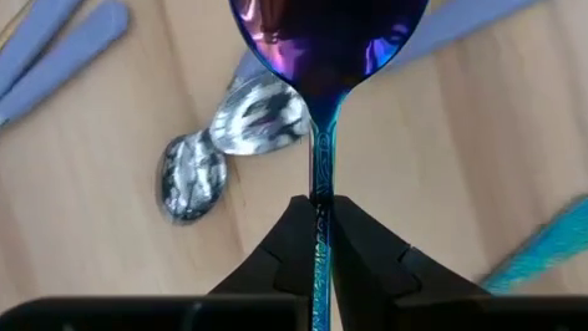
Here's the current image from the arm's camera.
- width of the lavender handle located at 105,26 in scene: 16 mm
